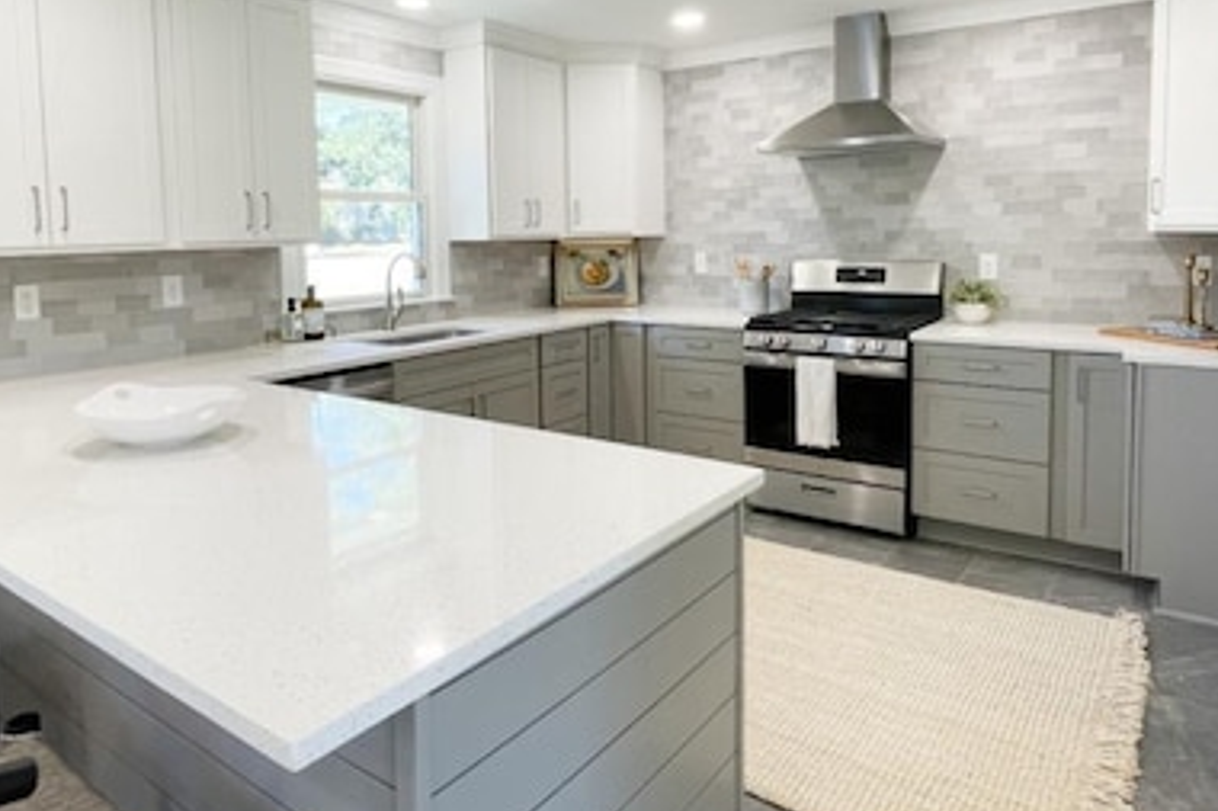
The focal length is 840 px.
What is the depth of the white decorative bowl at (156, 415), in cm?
180.6
